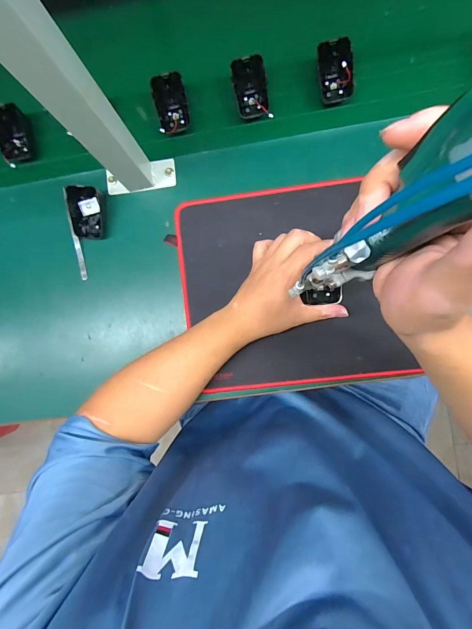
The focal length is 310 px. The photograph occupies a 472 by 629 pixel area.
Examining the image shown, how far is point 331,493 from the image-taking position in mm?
261

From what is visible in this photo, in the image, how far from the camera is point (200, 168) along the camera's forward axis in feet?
1.41

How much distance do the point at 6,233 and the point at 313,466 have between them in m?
0.52

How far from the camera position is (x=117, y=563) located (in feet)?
0.74

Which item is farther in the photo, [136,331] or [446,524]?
[136,331]

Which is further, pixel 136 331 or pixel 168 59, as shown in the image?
pixel 168 59

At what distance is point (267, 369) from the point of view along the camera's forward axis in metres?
0.43

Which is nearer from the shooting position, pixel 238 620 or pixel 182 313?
pixel 238 620

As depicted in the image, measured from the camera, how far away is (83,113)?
0.914 ft

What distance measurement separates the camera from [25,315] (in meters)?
0.46

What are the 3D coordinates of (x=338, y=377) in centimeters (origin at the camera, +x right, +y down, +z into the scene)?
(13.9, 8.6, 42.3)

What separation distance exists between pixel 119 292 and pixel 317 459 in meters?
0.33

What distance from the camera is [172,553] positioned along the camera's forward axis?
232mm

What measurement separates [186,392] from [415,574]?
0.849 feet

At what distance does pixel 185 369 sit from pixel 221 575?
198 millimetres

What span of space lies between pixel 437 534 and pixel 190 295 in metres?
0.35

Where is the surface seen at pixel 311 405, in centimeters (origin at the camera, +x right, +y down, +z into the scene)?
(10.5, 12.5, 42.9)

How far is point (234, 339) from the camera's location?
0.38 metres

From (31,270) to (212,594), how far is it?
467mm

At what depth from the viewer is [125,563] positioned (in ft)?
0.75

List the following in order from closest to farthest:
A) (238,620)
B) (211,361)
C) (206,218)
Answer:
(238,620), (211,361), (206,218)

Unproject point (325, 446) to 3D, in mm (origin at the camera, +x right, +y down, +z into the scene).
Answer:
(98, 144, 339)

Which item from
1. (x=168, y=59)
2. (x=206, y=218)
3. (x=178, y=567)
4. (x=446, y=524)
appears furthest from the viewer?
(x=168, y=59)
